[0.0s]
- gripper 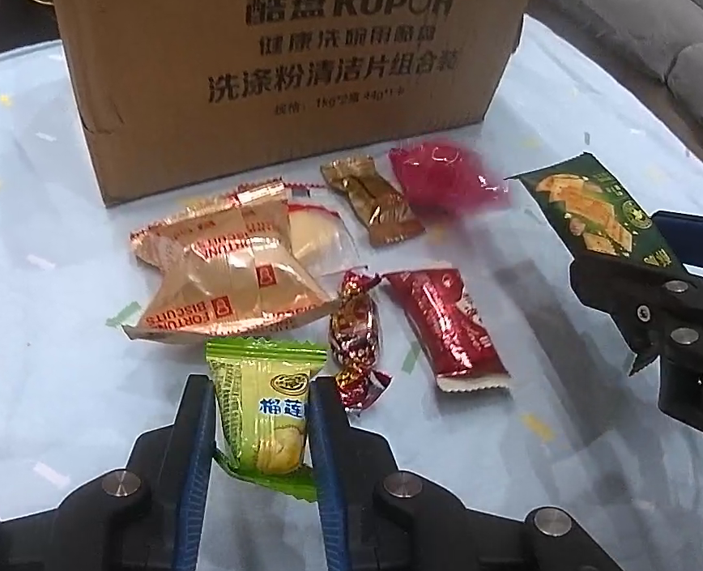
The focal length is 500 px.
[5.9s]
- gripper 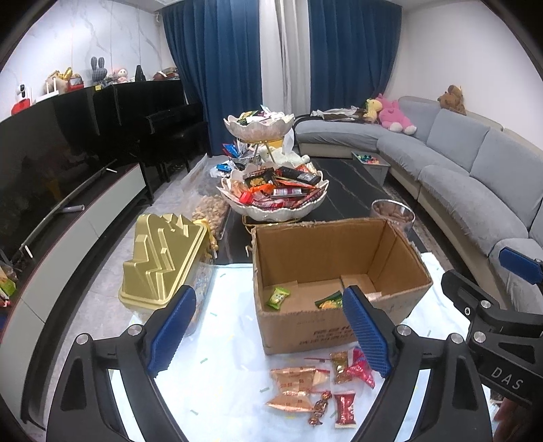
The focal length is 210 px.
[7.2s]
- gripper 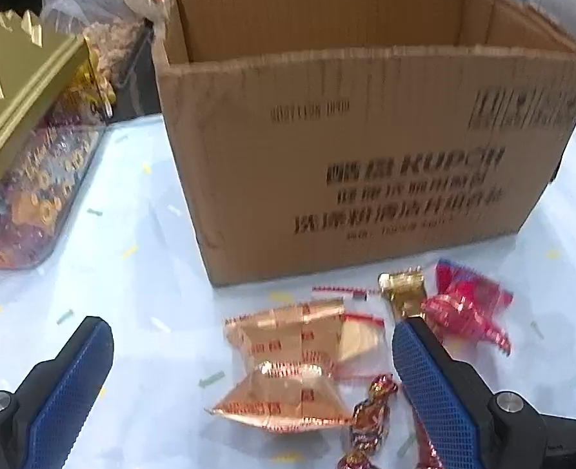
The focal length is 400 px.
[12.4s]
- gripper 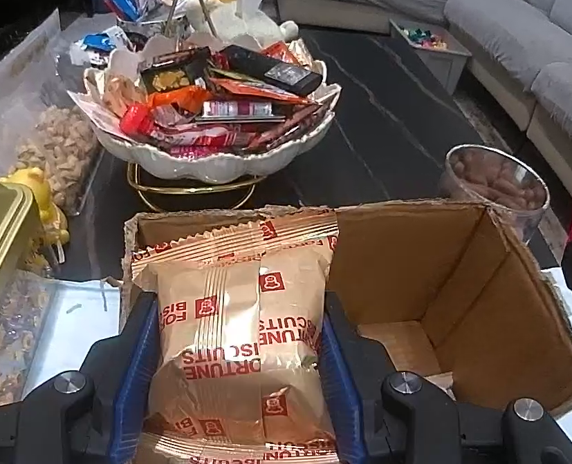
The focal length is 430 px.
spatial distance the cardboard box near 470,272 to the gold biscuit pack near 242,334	245 millimeters
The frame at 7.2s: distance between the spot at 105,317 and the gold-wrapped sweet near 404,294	188 millimeters
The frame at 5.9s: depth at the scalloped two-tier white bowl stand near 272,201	476 millimeters
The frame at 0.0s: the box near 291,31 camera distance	180 millimeters
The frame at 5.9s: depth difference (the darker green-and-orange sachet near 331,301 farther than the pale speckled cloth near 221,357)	60 millimeters
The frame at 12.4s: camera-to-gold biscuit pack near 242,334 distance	93 millimeters
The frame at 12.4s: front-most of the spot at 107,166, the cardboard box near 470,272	the cardboard box near 470,272
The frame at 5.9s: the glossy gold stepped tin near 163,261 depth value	294 millimeters
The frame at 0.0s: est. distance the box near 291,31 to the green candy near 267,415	149 millimeters
